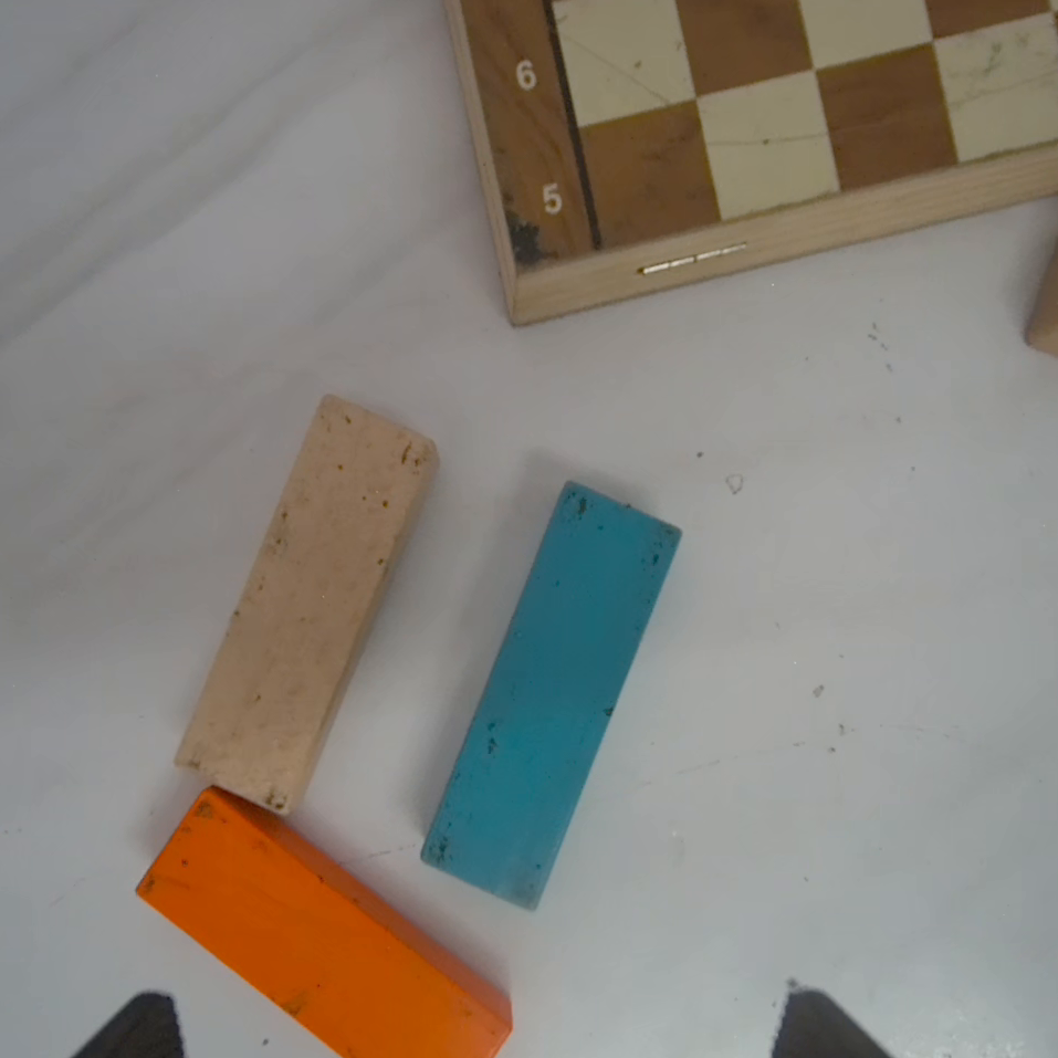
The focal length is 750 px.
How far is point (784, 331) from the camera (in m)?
0.18
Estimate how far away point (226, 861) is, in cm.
17.3
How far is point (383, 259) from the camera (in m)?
0.19
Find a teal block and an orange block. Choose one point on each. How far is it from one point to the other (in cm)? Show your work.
Teal block: at (548, 698), depth ≈ 17.2 cm
Orange block: at (327, 957), depth ≈ 17.2 cm
Difference across the image ≈ 7.6 cm
Depth difference = 17.2 - 17.2 = 0.0 cm
Total distance = √(difference across the image² + depth difference²) = √(7.6² + 0.0²) = 7.6 cm
